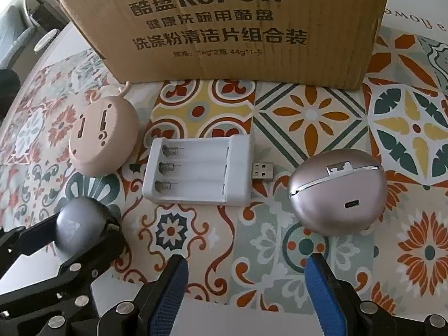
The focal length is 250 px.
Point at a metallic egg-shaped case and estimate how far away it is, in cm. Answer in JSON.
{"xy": [338, 192], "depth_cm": 13.0}
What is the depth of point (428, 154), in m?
0.16
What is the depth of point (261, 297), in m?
0.15
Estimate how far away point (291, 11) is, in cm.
11.8
